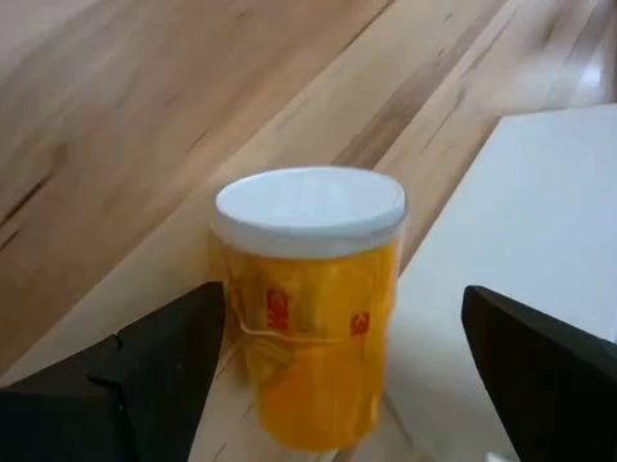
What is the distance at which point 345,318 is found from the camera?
0.300 feet

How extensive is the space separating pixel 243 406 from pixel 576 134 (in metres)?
0.19

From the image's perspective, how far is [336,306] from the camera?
0.293 feet

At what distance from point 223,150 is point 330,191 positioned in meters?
0.03

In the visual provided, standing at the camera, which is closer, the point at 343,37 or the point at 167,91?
the point at 167,91

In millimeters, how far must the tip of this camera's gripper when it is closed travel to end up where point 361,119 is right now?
72

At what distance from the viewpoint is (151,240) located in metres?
0.10

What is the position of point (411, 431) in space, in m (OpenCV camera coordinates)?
(0.050, 0.098, 0.201)

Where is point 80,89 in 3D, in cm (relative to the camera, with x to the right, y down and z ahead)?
(-4.5, -2.8, 8.2)

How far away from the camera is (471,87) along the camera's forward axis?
21.2 cm

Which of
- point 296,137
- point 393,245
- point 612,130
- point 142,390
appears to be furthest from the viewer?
point 612,130

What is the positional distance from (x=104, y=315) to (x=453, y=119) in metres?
0.17

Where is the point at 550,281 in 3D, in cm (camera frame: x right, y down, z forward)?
(8.6, 1.8, 14.7)

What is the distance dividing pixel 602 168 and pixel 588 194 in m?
0.02

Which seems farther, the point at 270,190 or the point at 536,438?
the point at 270,190

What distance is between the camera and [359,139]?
150 mm

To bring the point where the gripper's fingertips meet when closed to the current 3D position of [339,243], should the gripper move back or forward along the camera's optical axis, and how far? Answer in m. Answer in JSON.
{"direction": "back", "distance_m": 0.025}

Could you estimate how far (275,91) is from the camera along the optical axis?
0.12 m

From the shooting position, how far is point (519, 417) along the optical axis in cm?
8.2

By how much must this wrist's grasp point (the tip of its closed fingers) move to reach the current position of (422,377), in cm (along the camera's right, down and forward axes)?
(3.1, 3.4, 4.1)

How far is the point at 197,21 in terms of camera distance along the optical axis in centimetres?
9.7

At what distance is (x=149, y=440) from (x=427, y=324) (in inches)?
4.46

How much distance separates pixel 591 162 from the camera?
0.18 m

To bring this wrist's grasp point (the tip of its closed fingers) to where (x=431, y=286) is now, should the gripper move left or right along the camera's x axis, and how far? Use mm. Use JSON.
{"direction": "right", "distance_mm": 39}

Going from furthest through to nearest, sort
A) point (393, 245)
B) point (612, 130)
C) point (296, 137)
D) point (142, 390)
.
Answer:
point (612, 130) > point (296, 137) > point (393, 245) > point (142, 390)

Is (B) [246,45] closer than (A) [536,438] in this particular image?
No

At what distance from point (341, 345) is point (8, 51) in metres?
0.09
